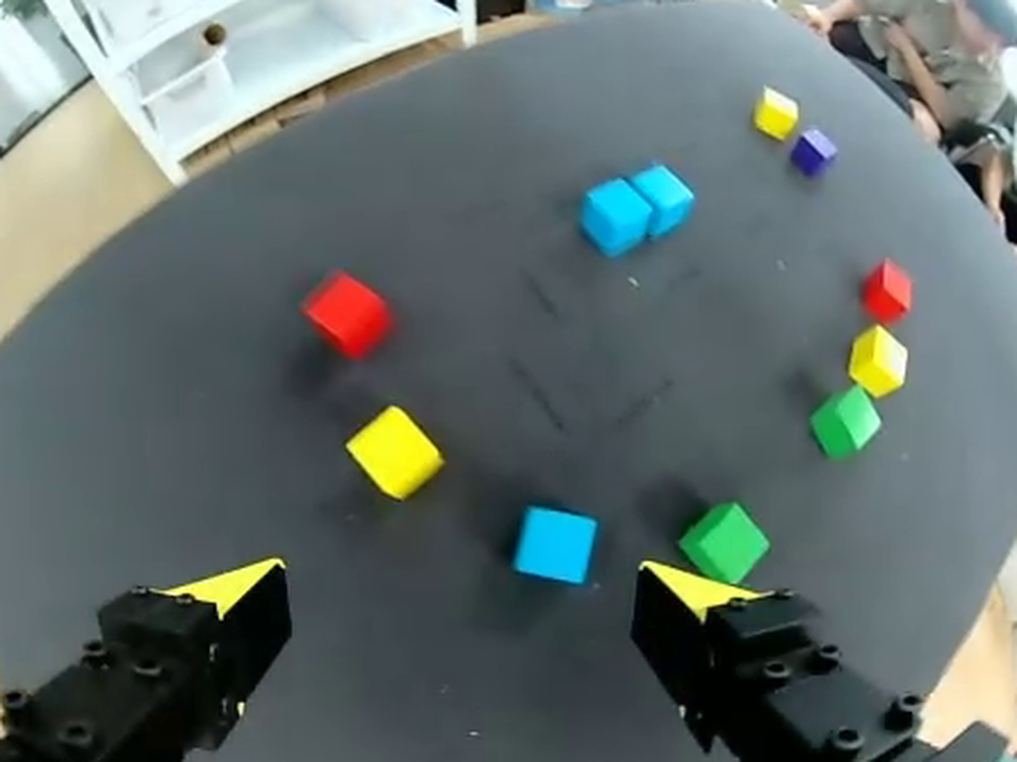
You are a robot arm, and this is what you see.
If the robot picked up the green cube at 844,423, it would carry it to the yellow cube at 395,452 by moving it to the left in the frame.
For horizontal centring in the image, the red cube at 343,309 has to move to the right.
Horizontal move in the image needed to bring the green cube at 844,423 to the blue cube at 557,541: left.
